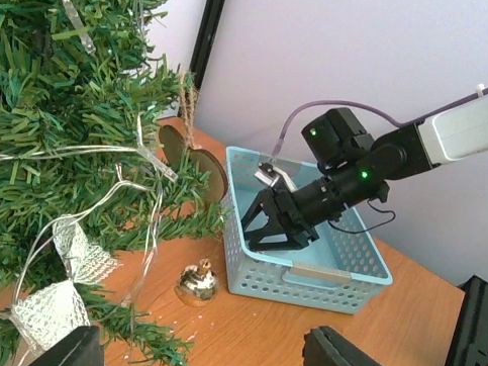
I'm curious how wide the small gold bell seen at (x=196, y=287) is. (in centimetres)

About 3.7 cm across.

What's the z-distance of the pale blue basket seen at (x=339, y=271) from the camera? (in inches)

19.5 in or so.

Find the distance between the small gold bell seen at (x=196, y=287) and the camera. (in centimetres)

Around 33.8 cm.

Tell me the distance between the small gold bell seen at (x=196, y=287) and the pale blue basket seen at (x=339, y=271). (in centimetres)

Around 23.9 cm.

